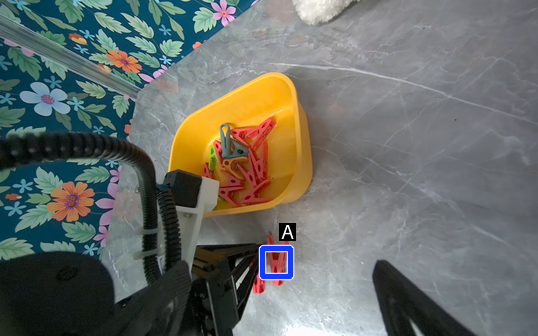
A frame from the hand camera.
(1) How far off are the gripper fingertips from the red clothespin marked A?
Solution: The gap is 6.3 in.
